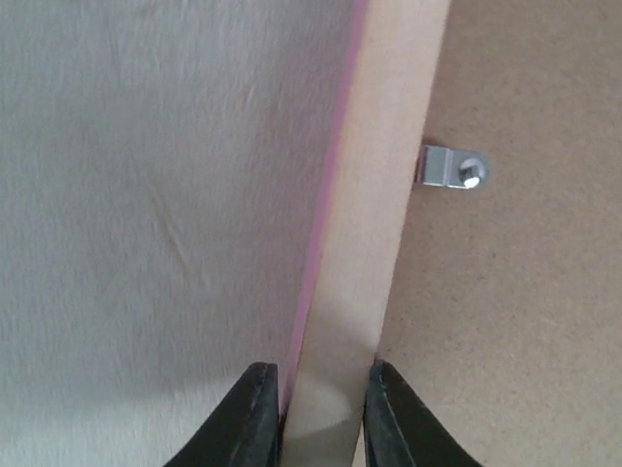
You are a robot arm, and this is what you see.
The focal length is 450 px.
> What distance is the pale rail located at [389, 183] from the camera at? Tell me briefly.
Close to 8.5 centimetres.
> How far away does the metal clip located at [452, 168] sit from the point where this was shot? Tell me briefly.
Its depth is about 9.7 centimetres.
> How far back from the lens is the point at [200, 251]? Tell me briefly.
The depth is 10.0 centimetres.
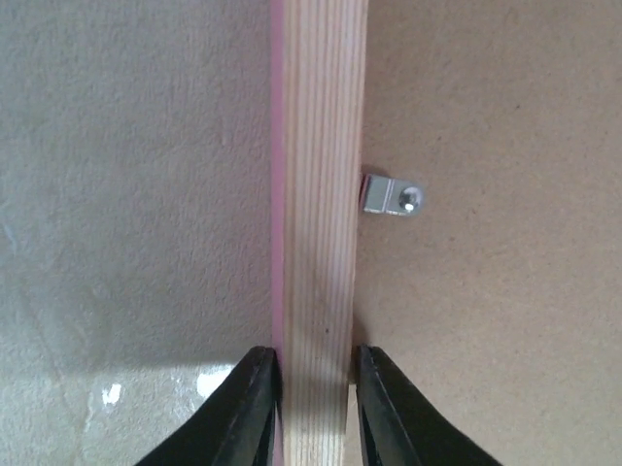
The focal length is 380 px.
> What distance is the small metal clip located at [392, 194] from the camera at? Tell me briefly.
Close to 9.2 centimetres.
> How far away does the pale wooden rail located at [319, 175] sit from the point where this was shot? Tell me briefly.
Its depth is about 7.3 centimetres.
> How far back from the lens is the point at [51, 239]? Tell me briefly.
The depth is 8.3 centimetres.
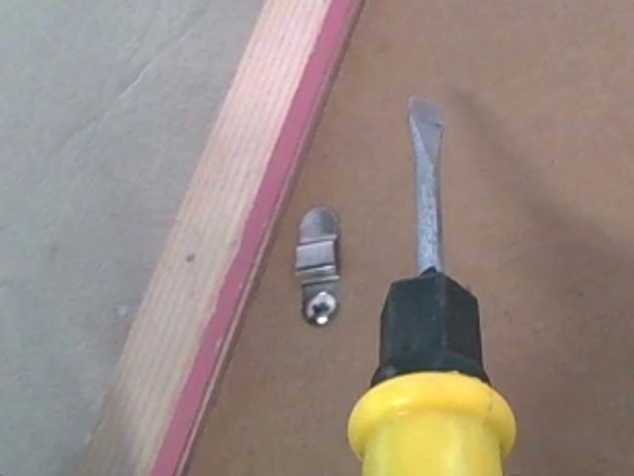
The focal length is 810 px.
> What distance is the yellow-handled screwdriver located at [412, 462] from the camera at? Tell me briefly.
Close to 8.2 centimetres.
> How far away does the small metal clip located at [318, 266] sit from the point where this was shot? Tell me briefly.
Its depth is about 15.6 centimetres.
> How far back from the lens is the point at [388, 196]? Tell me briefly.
The depth is 15.7 centimetres.
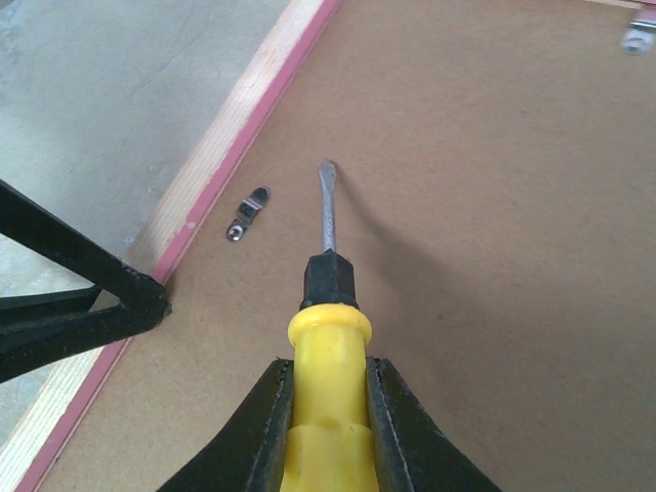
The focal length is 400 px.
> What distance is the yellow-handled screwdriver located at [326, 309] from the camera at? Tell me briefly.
Close to 8.8 centimetres.
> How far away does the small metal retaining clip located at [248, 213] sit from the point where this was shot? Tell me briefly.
Its depth is about 14.9 centimetres.
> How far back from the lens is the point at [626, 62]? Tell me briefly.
The depth is 13.1 centimetres.
